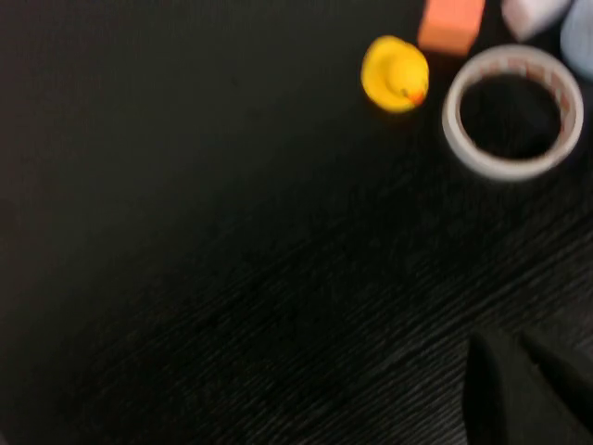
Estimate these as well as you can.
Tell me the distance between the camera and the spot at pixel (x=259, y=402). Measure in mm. 388
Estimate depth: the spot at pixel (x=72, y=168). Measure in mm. 426
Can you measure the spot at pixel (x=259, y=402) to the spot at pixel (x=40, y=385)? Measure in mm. 154
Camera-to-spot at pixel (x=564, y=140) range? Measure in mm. 409
